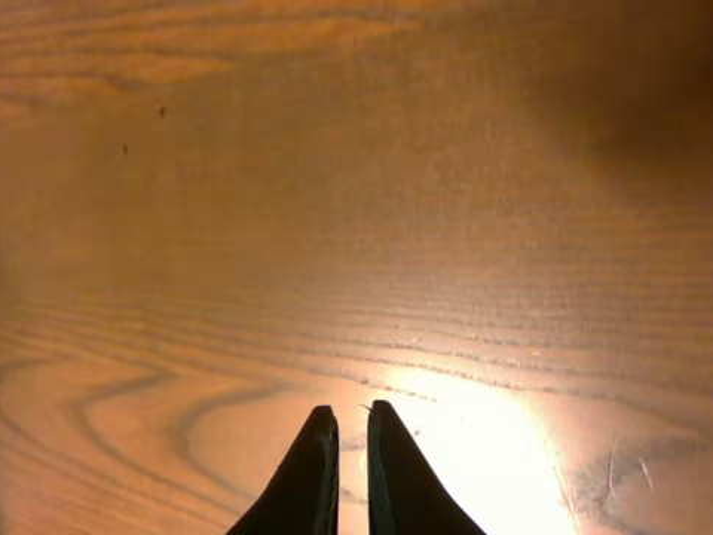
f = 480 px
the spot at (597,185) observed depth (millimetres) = 196
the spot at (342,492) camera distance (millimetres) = 260
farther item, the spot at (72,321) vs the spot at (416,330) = spot at (72,321)
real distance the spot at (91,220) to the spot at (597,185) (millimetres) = 304
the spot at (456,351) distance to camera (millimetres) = 227
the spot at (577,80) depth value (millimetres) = 195
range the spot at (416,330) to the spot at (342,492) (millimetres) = 101
